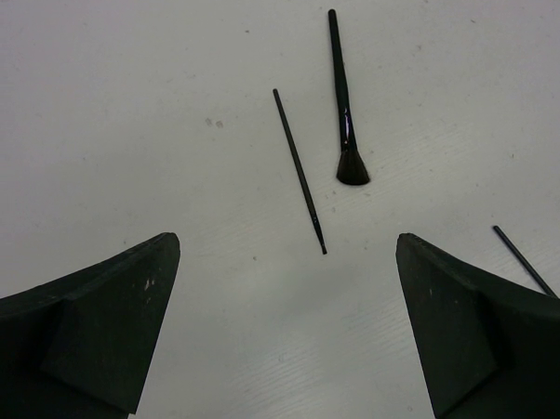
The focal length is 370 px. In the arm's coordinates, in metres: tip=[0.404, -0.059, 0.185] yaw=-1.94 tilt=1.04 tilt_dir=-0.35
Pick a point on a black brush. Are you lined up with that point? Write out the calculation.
Black brush: at (352, 173)
Where the gripper would land if lowered straight down: (303, 249)
Error right in the image ≈ 0.045 m
Error up in the image ≈ 0.068 m
Image right, in the arm's axes = (cos(yaw), sin(yaw)) = (cos(-1.94), sin(-1.94)) = (-0.361, -0.933)
Image up, in the arm's axes = (-sin(yaw), cos(yaw)) = (0.933, -0.361)
Move = error right × image right + error up × image up = 0.045 × (-0.361, -0.933) + 0.068 × (0.933, -0.361) = (0.047, -0.067) m
New position = tip + move = (0.404, -0.059) + (0.047, -0.067) = (0.451, -0.126) m
Distance to move = √(0.047² + (-0.067)²) = 0.082 m
Lined up (within 0.02 m)? 0.082 ≥ 0.02, so no
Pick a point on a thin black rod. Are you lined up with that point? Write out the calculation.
Thin black rod: at (275, 93)
Where the gripper would land if lowered straight down: (303, 249)
Error right in the image ≈ -0.025 m
Error up in the image ≈ 0.148 m
Image right, in the arm's axes = (cos(yaw), sin(yaw)) = (cos(-1.94), sin(-1.94)) = (-0.361, -0.933)
Image up, in the arm's axes = (-sin(yaw), cos(yaw)) = (0.933, -0.361)
Move = error right × image right + error up × image up = -0.025 × (-0.361, -0.933) + 0.148 × (0.933, -0.361) = (0.147, -0.030) m
New position = tip + move = (0.404, -0.059) + (0.147, -0.030) = (0.551, -0.089) m
Distance to move = √(0.147² + (-0.030)²) = 0.150 m
Lined up (within 0.02 m)? 0.150 ≥ 0.02, so no
